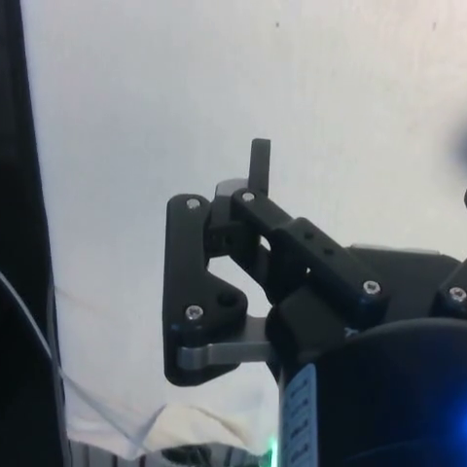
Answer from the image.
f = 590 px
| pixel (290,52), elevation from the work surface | 0.0 centimeters. |
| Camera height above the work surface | 43.9 centimeters. |
